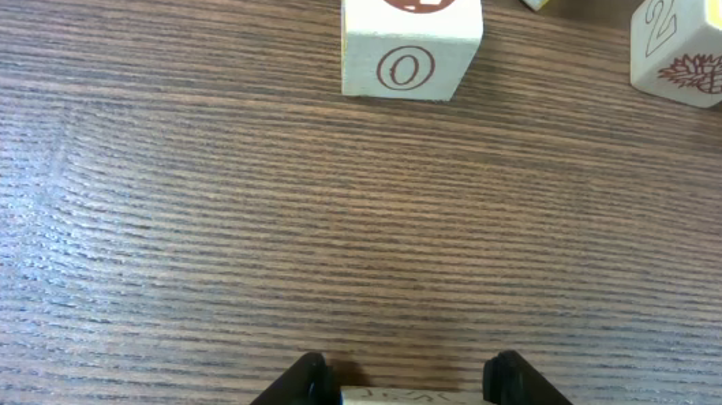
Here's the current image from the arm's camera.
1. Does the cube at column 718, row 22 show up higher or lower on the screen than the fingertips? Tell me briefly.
In the image, the cube at column 718, row 22 appears higher than the fingertips.
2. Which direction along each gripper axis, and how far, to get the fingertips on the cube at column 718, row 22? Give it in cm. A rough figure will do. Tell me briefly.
It's 8cm to the right, 7cm up and 5cm forward.
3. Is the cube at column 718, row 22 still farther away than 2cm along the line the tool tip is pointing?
yes
